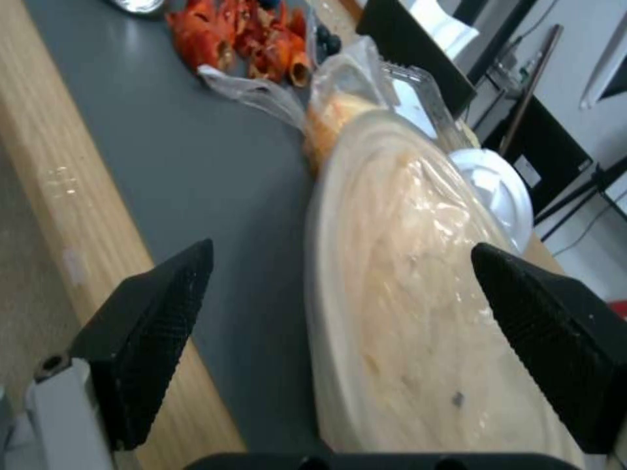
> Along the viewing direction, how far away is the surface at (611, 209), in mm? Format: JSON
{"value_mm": 2002}
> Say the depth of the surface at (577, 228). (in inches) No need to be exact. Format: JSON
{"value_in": 84}
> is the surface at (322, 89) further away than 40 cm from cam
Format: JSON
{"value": false}
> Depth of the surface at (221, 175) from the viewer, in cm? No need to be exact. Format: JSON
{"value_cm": 20}
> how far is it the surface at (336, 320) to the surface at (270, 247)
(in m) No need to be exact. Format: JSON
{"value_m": 0.11}
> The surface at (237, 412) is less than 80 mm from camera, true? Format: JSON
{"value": false}
